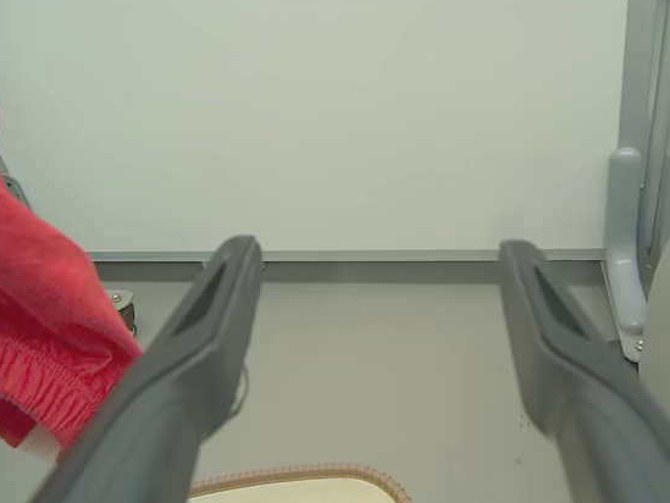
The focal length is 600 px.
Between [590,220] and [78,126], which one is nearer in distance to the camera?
[590,220]

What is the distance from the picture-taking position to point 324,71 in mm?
820

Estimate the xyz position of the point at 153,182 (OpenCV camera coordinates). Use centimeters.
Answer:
(-29.9, -11.4, 99.6)

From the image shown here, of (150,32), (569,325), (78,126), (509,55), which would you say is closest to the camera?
(569,325)

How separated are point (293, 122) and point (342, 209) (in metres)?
0.154

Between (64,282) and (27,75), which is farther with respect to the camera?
(27,75)

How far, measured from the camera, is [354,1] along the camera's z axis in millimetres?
759

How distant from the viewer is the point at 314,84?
83.4 cm

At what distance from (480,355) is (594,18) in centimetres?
46.7

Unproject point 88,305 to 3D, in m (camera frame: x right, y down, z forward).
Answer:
(-0.080, 0.018, 0.197)

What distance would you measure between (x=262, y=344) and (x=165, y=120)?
38.0cm

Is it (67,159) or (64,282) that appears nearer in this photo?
(64,282)

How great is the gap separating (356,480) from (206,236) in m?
0.591

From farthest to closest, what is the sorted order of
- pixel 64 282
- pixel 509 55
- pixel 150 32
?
pixel 150 32 → pixel 509 55 → pixel 64 282

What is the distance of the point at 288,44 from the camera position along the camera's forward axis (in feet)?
2.662

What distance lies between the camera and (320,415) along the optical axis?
0.815m

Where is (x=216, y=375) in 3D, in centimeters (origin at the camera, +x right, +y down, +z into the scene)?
(-1.7, 1.8, 8.7)

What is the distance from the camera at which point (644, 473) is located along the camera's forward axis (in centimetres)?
6.5

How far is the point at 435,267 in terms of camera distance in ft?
3.411

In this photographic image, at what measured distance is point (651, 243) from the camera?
2.704ft

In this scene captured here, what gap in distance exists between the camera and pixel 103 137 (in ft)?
3.184

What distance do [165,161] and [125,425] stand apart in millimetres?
941

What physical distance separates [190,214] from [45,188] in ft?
0.903
